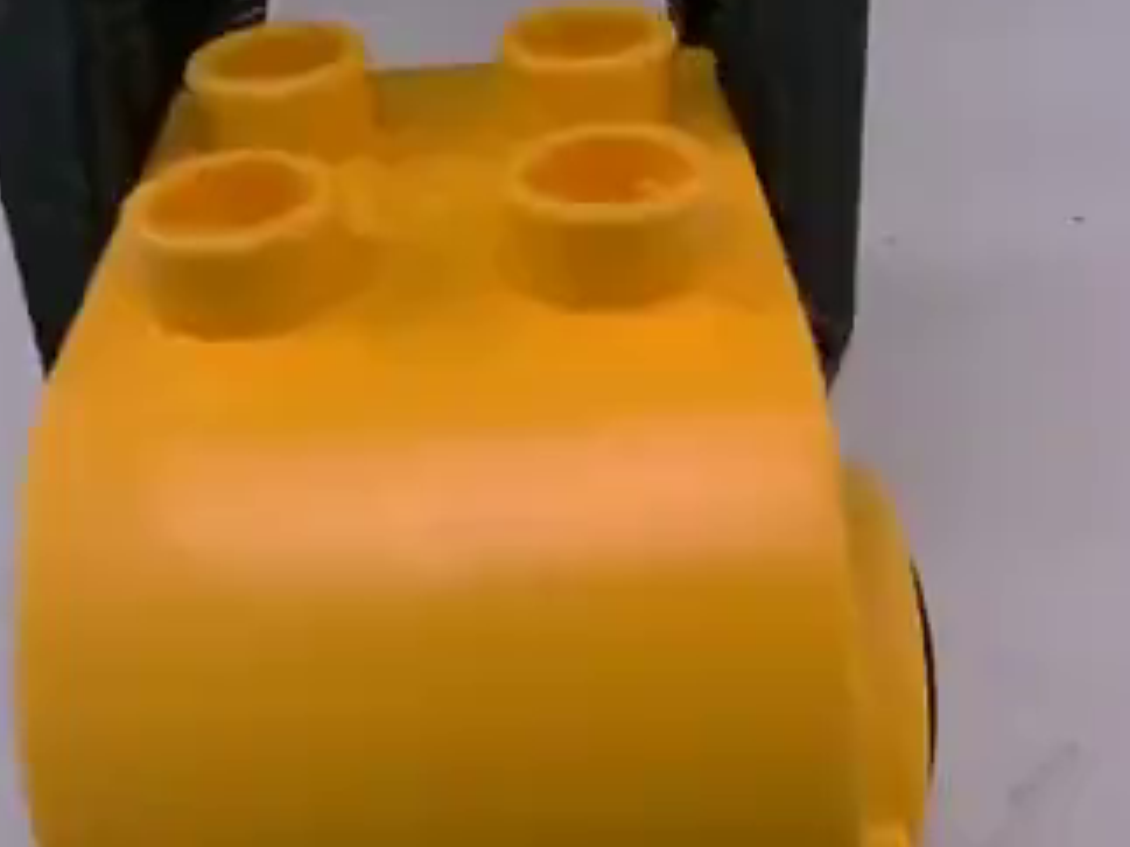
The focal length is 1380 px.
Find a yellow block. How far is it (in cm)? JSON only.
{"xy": [435, 565], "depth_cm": 5.2}
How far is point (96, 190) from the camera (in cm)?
7.0
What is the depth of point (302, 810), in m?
0.052
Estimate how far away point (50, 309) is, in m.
0.071
